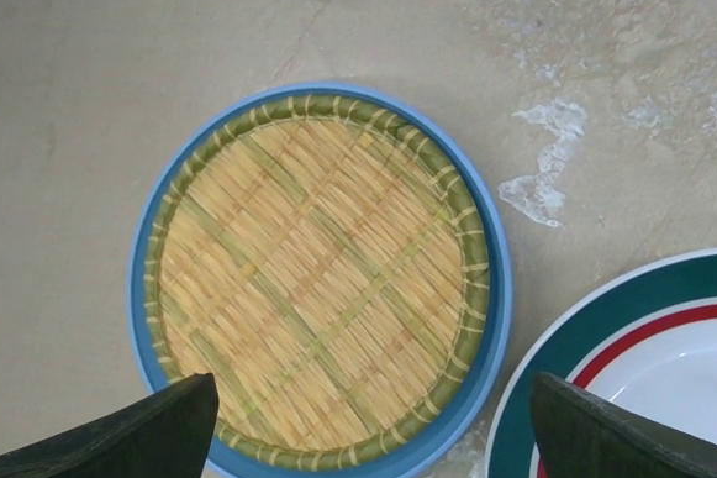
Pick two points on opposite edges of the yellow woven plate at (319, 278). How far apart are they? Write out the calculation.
Real span ~ 17.7 cm
Edges: (200, 144), (436, 415)
Span in pixels = sqrt((436 - 200)**2 + (415 - 144)**2) = 359 px
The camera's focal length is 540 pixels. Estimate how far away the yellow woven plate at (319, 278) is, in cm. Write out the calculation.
Distance = focal length * real span / span in pixels = 540 * 17.7 / 359 = 26.6 cm
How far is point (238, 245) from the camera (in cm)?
27.9
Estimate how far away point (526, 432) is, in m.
0.22
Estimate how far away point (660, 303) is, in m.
0.21
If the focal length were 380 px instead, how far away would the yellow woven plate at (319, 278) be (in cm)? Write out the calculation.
Distance = focal length * real span / span in pixels = 380 * 17.7 / 359 = 18.7 cm
